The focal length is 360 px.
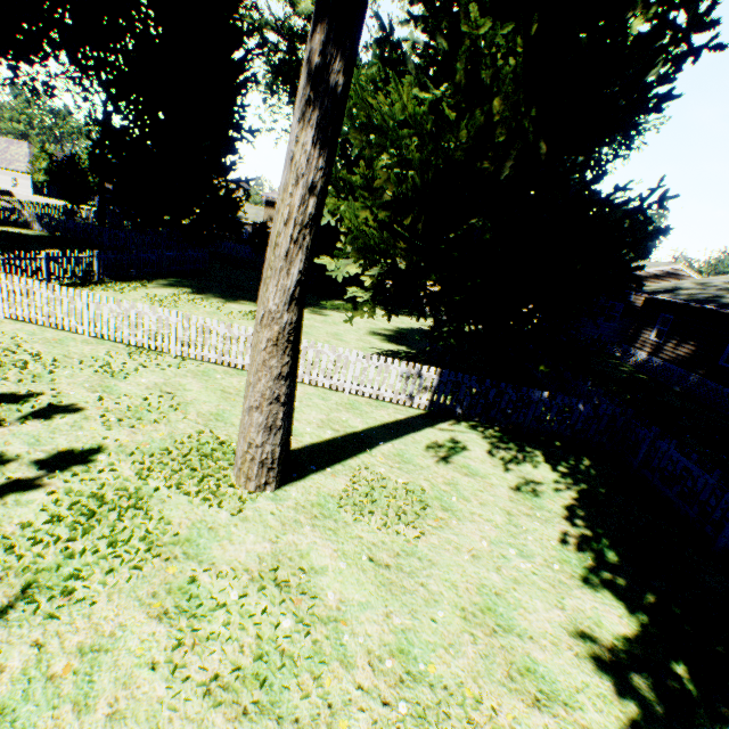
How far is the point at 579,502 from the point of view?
24.4ft

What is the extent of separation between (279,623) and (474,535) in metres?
3.34

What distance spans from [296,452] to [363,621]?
3412mm

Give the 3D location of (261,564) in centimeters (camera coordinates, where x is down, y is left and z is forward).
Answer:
(255, 131, 464)

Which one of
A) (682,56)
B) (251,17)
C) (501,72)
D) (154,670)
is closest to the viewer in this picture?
(154,670)

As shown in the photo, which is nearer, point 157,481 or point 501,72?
point 157,481

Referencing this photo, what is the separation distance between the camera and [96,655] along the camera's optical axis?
3.40 m

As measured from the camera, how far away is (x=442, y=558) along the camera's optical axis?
533cm

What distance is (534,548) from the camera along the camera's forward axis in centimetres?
593

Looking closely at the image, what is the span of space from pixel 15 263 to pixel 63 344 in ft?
20.6

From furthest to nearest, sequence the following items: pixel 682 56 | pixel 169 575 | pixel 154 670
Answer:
pixel 682 56 > pixel 169 575 > pixel 154 670

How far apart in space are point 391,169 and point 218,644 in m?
10.6

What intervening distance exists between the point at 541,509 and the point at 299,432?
5042 millimetres

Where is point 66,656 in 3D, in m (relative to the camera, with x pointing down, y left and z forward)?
(2.68, 2.74, 3.35)

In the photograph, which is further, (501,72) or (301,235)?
(501,72)

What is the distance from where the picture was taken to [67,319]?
10203 mm

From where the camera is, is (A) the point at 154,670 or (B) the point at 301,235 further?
(B) the point at 301,235

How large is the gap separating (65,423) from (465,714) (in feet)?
24.3

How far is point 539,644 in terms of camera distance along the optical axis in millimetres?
4391

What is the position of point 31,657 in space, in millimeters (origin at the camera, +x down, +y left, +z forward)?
(2647, 3006, 3289)

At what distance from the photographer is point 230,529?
508 cm

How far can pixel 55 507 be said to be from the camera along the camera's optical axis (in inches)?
191

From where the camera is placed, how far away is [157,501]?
5.28m
